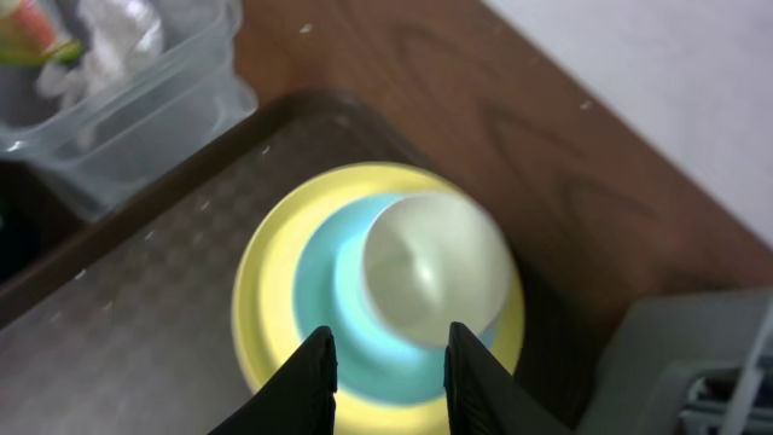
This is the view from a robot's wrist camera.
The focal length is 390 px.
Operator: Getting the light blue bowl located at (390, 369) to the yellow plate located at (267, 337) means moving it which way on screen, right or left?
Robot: left
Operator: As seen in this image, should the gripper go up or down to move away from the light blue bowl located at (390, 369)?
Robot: up
